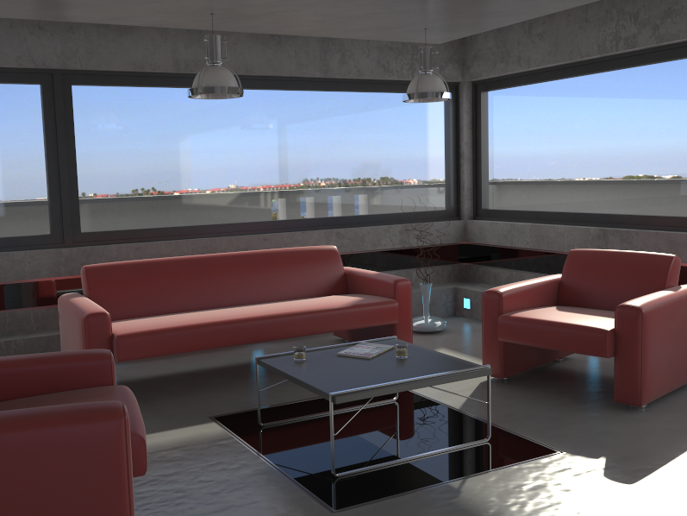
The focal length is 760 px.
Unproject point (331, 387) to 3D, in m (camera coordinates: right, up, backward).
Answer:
(-0.06, -0.67, -3.95)

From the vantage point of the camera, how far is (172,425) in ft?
15.4

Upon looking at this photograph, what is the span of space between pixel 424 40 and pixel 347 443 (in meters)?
3.78

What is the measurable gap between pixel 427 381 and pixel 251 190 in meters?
3.76

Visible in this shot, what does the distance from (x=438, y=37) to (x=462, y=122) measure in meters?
1.93

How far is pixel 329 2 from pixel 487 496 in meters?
3.23

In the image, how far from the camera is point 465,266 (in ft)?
27.9

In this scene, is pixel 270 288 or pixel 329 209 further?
pixel 329 209

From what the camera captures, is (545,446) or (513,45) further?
(513,45)

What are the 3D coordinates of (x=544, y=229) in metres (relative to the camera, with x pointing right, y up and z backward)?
(1.92, 0.28, -7.44)

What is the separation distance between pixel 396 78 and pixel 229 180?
207 cm

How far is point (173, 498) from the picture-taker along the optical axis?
363 centimetres

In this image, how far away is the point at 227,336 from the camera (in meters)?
5.34

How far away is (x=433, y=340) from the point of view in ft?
22.7

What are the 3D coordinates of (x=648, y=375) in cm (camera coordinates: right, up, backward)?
(187, -72, -478)

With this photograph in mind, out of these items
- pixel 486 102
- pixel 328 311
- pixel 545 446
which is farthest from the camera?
pixel 486 102

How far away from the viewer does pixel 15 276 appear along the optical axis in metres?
6.17

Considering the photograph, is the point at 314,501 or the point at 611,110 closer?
the point at 314,501

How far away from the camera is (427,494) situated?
3632 mm

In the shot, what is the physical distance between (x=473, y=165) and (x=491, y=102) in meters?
0.70

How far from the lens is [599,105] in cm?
699

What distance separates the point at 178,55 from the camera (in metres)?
6.71

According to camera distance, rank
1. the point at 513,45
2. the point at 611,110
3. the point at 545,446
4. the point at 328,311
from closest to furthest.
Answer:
the point at 545,446 → the point at 328,311 → the point at 611,110 → the point at 513,45
